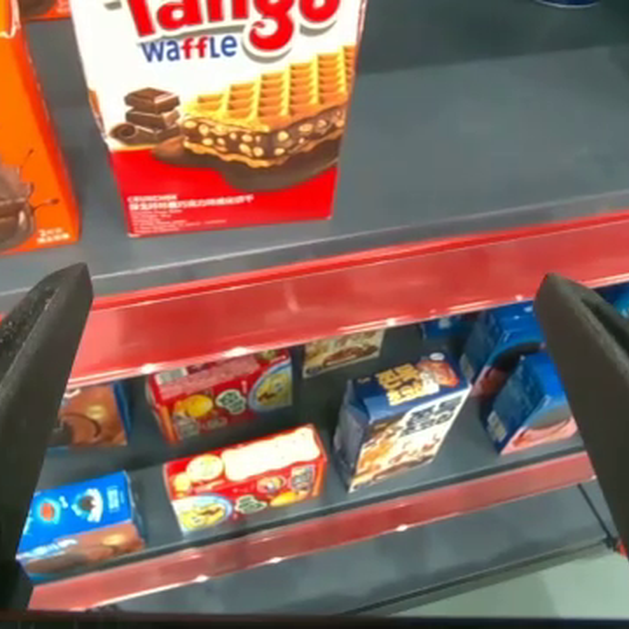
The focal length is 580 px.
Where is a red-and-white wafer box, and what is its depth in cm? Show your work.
Pixel: (219, 105)
Edges: (96, 117), (346, 117)
Apparent size = 346 - 96 = 250 px
True size ≈ 9.5 cm
Depth = focal length × true size / apparent size = 580 × 9.5 / 250 = 22.0 cm
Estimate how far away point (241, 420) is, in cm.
61.2
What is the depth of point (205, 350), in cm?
26.3
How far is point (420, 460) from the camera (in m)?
0.577
